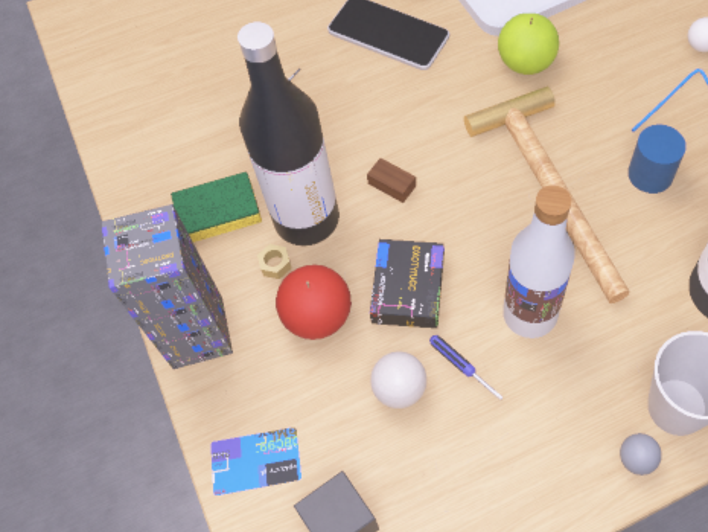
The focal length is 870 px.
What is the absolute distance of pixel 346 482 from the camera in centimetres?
80.6

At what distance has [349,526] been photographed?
2.585 feet

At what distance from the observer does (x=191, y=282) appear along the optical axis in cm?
78.5

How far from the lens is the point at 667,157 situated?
36.40 inches

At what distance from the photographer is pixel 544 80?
1065mm

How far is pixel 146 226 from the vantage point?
784 mm

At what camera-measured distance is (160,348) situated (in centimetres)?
88.2

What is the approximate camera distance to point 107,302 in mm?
2019

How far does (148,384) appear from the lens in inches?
75.50

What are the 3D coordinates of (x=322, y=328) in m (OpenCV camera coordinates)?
(-0.032, 0.063, 0.887)

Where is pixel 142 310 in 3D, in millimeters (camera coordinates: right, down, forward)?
(-189, 39, 807)
